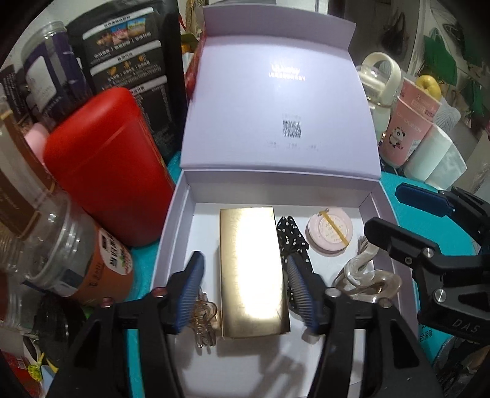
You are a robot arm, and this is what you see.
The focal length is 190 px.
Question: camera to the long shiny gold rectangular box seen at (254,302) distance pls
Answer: about 11.3 centimetres

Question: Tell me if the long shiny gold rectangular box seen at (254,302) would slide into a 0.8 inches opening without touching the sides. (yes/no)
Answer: no

